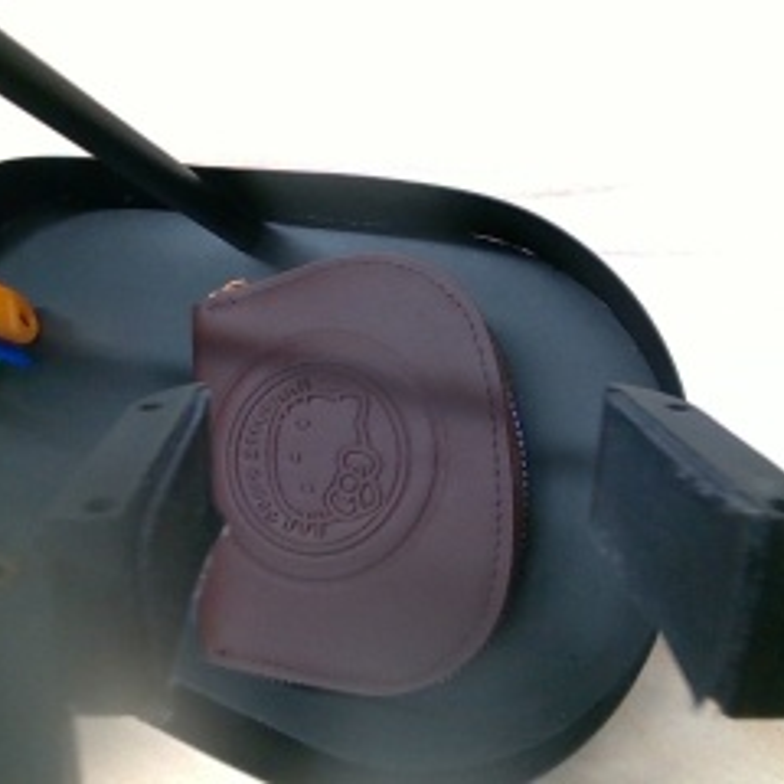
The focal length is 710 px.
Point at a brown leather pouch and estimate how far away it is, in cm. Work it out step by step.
Location: (370, 478)
Edge pixels: (355, 259), (361, 691)
Apparent size = √((361 - 355)² + (691 - 259)²) = 432 px
Physical size ≈ 10.6 cm
Distance from the camera = focal length · physical size / apparent size = 710 · 10.6 / 432 = 17.4 cm
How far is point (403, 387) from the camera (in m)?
0.173
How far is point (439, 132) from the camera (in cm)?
22.0
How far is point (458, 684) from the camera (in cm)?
18.0
